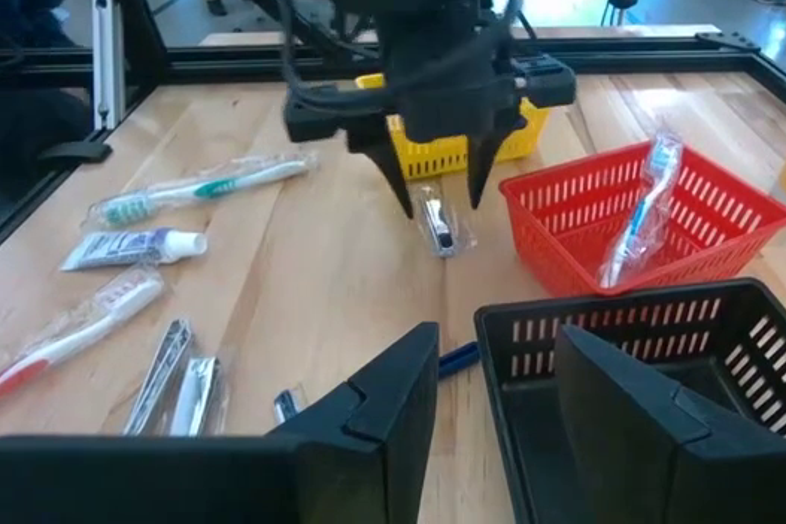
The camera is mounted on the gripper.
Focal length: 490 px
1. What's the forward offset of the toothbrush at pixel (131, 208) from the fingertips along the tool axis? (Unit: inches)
10.6in
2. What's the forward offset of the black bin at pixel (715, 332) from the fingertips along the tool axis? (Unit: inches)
5.4in
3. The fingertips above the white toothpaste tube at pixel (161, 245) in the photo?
no
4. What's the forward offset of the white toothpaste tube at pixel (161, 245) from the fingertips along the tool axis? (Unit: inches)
8.7in
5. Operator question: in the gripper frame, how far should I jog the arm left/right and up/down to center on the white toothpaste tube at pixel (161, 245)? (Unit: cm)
21.8cm left / 5.4cm down
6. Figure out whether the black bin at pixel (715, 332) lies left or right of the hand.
right
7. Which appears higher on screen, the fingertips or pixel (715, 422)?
the fingertips
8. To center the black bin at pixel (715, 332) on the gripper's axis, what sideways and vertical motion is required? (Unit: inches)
5.0in right / 2.9in down
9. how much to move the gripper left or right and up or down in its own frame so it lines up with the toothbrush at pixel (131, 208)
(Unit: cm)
26.8cm left / 4.0cm down
